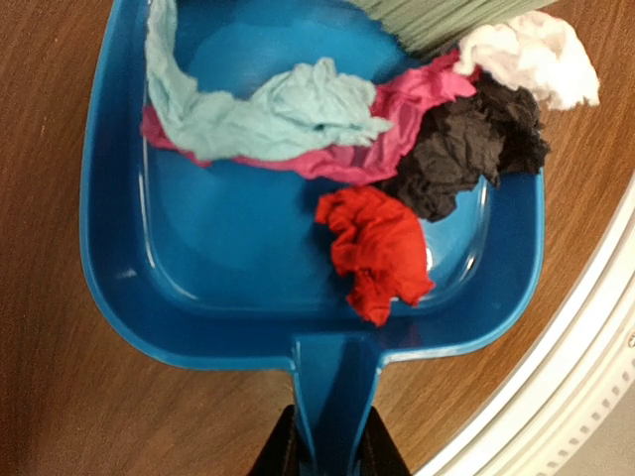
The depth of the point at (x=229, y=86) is 0.082 metres.
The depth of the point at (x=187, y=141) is 0.075 metres.
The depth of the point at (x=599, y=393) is 0.148 metres.
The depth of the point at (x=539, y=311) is 0.125 metres.
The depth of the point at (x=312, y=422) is 0.075 metres.
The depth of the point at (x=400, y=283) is 0.077 metres.
